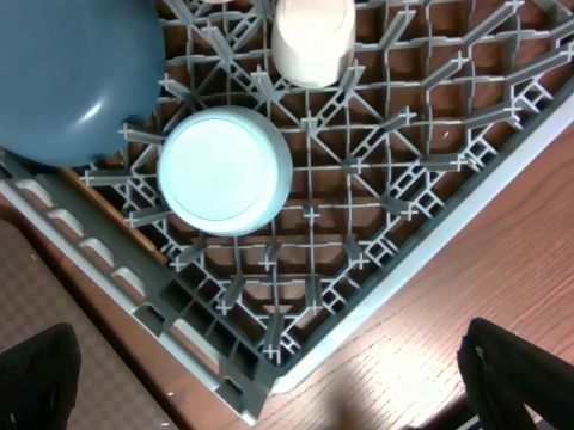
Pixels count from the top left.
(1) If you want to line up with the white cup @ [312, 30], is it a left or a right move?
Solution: right
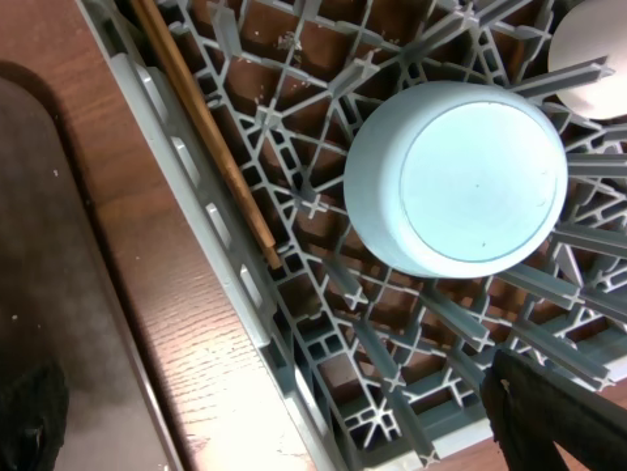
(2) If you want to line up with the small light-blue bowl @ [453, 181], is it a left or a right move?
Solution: right
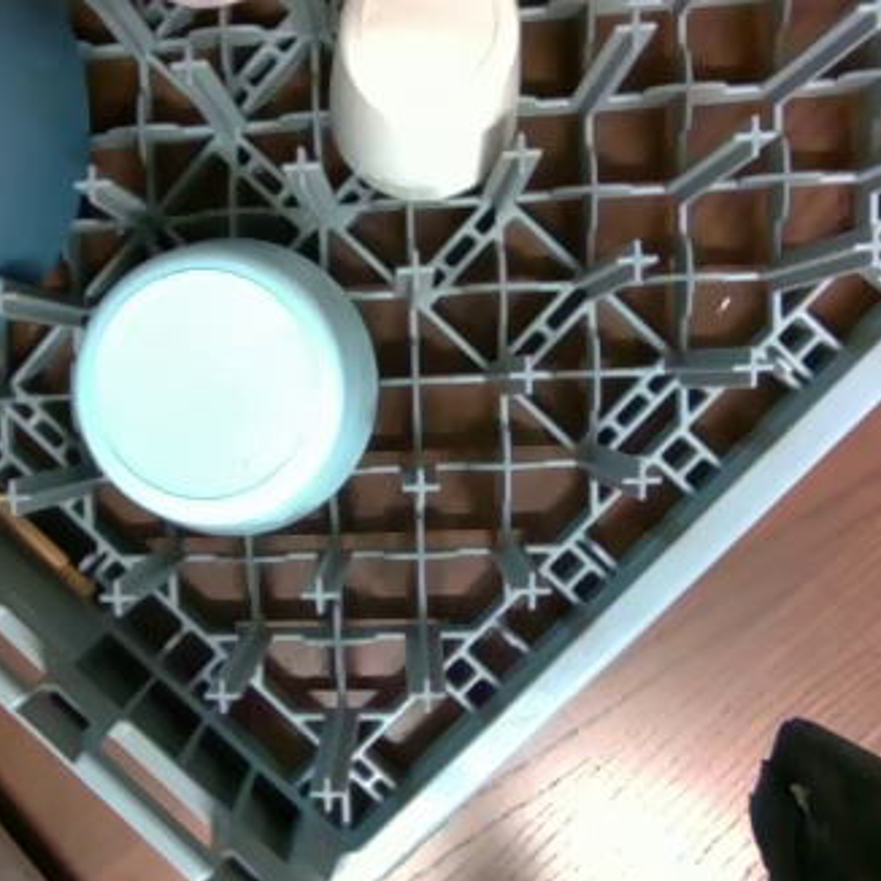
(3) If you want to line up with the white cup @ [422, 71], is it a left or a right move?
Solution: right
